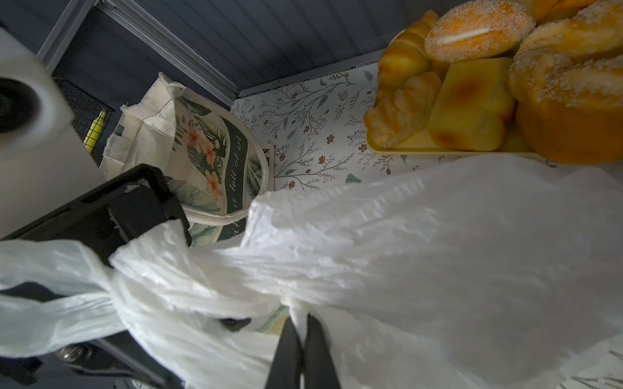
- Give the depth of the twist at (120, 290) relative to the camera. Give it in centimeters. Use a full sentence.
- Looking through the camera, the twist at (120, 290) is about 9.5 centimetres away.
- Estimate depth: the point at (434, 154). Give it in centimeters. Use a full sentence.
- The image puts the point at (434, 154) at a depth of 34.7 centimetres.
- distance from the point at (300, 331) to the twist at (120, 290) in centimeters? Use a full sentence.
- The segment joining the point at (300, 331) and the twist at (120, 290) has a length of 6.7 centimetres.
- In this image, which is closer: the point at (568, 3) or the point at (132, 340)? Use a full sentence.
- Comparing the point at (568, 3) and the point at (132, 340), the smaller distance from the camera belongs to the point at (132, 340).
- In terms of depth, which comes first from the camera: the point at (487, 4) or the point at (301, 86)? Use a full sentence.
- Checking the point at (487, 4) against the point at (301, 86), the one with less depth is the point at (487, 4).
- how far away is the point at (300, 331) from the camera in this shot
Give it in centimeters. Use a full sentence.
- Looking through the camera, the point at (300, 331) is about 8.5 centimetres away.
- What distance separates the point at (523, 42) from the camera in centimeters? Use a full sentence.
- The range from the camera to the point at (523, 42) is 26.1 centimetres.
